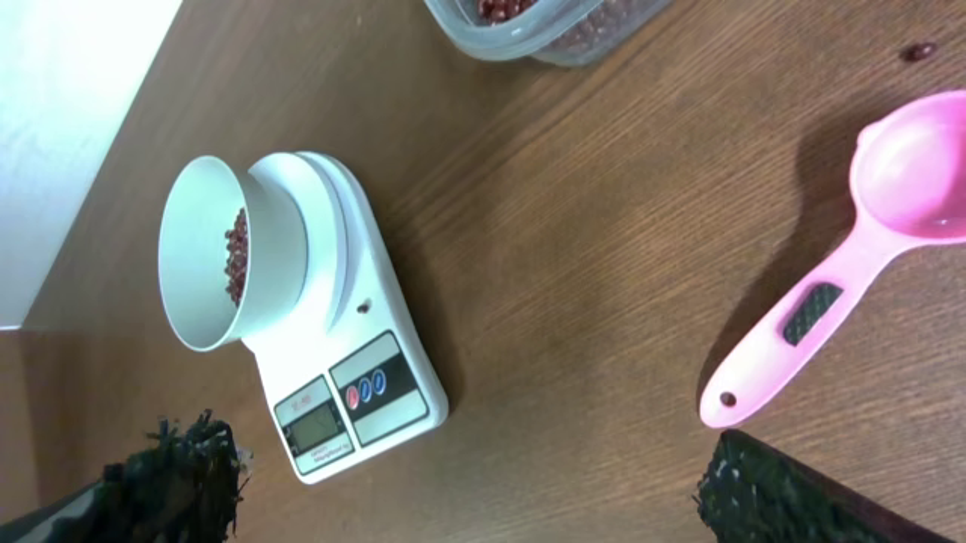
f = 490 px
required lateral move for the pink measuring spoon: Right.
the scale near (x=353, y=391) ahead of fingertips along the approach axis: 17.9cm.
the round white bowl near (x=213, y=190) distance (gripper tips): 31.0cm.
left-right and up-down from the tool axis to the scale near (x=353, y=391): Left 8.1cm / down 12.8cm.
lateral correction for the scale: Left.
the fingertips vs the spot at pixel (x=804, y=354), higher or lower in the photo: Lower.
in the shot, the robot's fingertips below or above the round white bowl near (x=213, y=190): Below.
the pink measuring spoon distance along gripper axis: 9.6cm.
